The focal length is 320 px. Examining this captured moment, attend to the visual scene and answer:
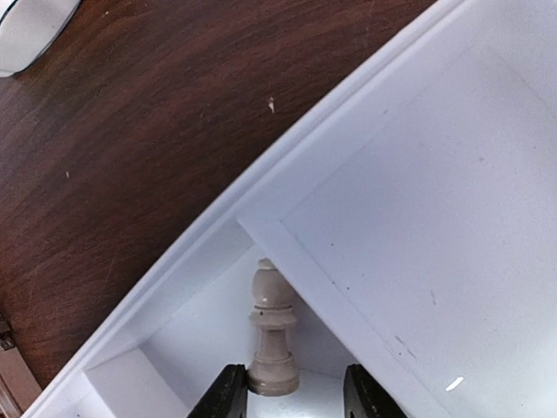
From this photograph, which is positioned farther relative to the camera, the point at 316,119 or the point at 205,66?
the point at 205,66

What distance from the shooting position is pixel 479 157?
0.287ft

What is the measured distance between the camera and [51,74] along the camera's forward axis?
144 mm

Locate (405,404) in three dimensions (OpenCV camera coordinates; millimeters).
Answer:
(43, 67, 89)

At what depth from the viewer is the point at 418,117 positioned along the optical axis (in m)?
0.093

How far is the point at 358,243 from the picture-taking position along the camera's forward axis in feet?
0.316

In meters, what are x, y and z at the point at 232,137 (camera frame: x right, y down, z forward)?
(-0.017, -0.026, 0.112)

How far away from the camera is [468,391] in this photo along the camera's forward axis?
3.26 inches

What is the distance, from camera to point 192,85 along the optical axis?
4.61 inches

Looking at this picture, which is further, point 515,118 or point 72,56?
point 72,56

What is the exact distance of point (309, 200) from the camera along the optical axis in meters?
0.101

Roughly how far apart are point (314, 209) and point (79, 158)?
0.376 ft

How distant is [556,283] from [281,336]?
9.7cm

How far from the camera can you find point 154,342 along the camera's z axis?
0.111 meters

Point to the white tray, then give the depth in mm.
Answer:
[435,205], 91 mm

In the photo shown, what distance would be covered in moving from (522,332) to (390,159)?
7.7 cm

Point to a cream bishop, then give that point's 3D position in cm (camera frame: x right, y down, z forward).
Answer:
(272, 331), at (-0.2, 3.7, 9.0)

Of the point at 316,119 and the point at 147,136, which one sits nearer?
the point at 316,119
